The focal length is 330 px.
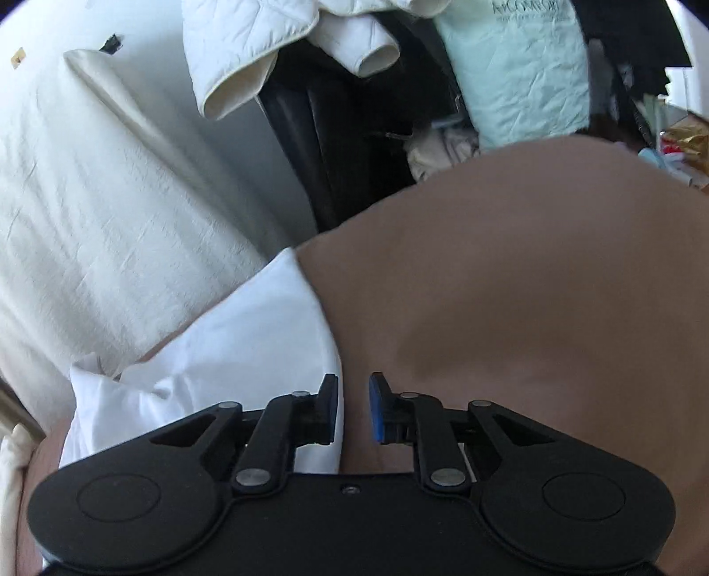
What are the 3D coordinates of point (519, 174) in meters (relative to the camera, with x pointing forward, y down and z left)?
(0.238, -0.111, -0.146)

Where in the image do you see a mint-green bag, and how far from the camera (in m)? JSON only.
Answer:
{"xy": [518, 75], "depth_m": 0.451}

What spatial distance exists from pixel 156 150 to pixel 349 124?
352mm

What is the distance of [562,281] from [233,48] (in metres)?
0.49

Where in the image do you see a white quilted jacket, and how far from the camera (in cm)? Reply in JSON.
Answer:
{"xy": [275, 40], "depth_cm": 33.3}

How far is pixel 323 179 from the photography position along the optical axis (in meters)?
0.59

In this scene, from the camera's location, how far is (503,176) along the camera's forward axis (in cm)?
24.6

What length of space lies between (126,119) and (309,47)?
0.34 meters

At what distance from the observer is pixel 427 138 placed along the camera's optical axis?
645 millimetres

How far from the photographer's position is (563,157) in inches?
8.95

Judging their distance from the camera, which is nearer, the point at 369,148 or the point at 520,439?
the point at 520,439

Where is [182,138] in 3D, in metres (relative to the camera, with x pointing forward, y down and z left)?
(0.485, -0.300, 0.299)

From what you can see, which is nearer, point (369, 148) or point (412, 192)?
point (412, 192)

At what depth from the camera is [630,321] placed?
118 mm

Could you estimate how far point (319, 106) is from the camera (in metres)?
0.51

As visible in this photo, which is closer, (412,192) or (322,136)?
(412,192)

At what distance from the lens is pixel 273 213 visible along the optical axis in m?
0.66

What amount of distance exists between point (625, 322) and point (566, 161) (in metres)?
0.18

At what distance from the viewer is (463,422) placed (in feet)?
0.27

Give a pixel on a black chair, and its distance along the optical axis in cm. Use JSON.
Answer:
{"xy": [336, 132], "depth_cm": 54.4}
